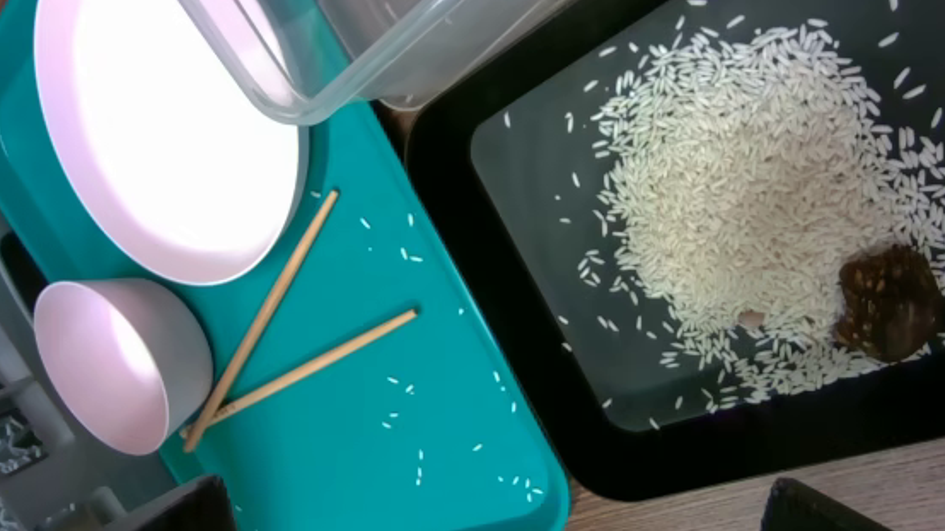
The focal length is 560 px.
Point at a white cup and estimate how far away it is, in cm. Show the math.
Position in the image: (152, 342)
Endpoints: (54, 285), (186, 418)
Span in pixels = √((186 - 54)² + (418 - 285)²) = 187 px
Real span ≈ 11.5 cm
Distance = focal length × real span / span in pixels = 560 × 11.5 / 187 = 34.4 cm
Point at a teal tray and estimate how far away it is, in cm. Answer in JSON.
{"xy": [342, 525], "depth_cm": 37.5}
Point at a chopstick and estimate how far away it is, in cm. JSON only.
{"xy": [292, 265], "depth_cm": 31.0}
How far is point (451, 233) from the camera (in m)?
0.261
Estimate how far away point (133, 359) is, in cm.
38.8
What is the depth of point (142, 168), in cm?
32.8
